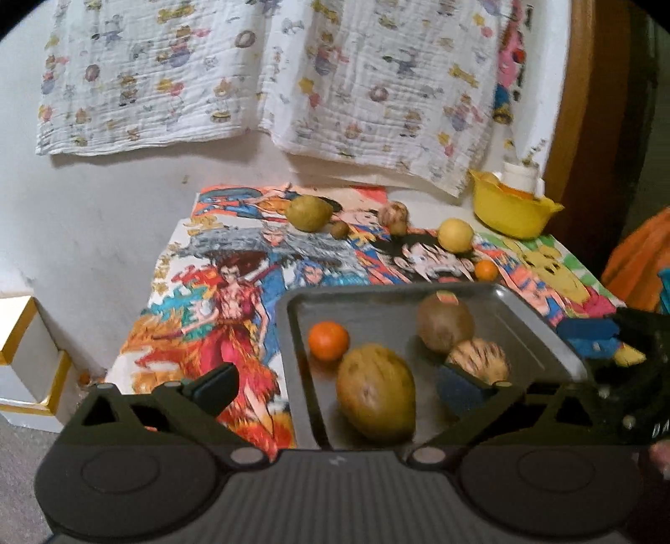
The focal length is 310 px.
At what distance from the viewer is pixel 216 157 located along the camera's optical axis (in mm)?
518

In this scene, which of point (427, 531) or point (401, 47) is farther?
point (401, 47)

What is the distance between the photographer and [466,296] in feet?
1.201

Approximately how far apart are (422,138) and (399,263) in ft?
1.025

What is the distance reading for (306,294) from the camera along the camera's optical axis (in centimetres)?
31.1

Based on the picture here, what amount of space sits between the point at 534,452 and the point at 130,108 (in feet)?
2.178

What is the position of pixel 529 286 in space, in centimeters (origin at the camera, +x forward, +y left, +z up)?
(38.8, -27.5, 0.5)

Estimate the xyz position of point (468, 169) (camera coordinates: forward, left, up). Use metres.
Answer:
(0.606, -0.286, 0.266)

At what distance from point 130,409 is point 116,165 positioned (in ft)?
2.025

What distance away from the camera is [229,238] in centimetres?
38.7

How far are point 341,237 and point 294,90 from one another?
258mm

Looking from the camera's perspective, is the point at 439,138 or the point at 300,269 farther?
the point at 439,138

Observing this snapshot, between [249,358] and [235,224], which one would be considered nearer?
[249,358]

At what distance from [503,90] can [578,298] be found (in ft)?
1.588

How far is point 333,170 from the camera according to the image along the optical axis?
0.572 metres

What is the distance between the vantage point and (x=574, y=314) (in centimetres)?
31.9

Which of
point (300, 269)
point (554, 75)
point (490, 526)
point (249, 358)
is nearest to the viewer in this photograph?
point (490, 526)

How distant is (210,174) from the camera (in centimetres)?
53.5

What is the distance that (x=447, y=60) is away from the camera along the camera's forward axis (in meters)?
0.459

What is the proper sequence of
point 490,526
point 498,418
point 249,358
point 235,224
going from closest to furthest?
point 490,526, point 498,418, point 249,358, point 235,224

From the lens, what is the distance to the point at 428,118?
0.532 metres

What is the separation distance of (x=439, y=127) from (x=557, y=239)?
0.407 metres

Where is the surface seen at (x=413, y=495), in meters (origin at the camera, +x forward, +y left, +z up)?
(0.045, -0.013, -0.037)
